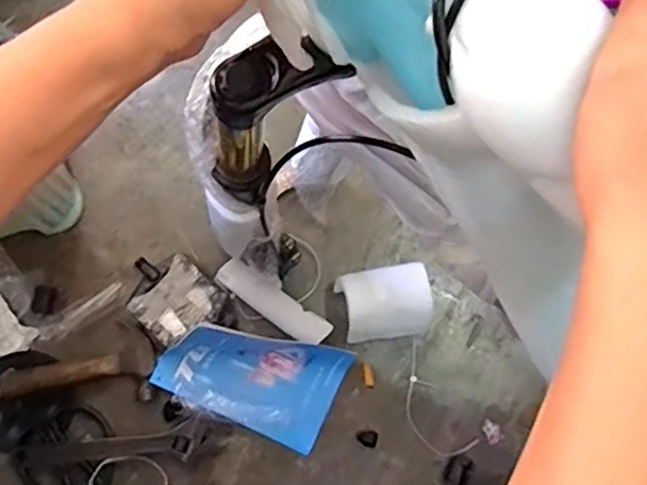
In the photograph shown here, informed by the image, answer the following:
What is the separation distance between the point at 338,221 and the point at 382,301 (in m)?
0.133

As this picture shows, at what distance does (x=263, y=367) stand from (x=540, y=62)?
598 millimetres

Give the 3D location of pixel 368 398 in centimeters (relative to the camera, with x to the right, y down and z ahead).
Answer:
(5.5, 19.1, 82.5)

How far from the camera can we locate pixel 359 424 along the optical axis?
0.820 meters

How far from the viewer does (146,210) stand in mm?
850

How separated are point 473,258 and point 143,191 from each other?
0.508 m

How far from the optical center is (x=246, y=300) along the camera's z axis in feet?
2.597

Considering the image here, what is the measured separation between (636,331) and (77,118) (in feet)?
0.791

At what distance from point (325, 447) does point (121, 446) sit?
0.792 feet

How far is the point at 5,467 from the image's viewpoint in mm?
771

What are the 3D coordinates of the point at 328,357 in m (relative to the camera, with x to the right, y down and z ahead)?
(0.006, 0.140, 0.815)

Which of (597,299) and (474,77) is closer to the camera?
(597,299)

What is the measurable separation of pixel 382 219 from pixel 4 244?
18.52 inches

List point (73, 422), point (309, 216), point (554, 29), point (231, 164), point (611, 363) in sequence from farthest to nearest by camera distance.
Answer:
point (309, 216)
point (73, 422)
point (231, 164)
point (554, 29)
point (611, 363)

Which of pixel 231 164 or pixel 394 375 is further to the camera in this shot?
pixel 394 375

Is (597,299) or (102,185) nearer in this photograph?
(597,299)

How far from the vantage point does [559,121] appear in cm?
27.7

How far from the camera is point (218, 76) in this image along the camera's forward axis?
385 millimetres

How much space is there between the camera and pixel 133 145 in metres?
0.869

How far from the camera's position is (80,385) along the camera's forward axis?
2.600ft

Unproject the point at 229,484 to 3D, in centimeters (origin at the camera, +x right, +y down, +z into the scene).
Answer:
(-11.2, 28.8, 79.5)

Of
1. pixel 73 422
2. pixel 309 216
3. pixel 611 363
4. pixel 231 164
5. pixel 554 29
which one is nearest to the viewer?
pixel 611 363

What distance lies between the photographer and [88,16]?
28.2cm
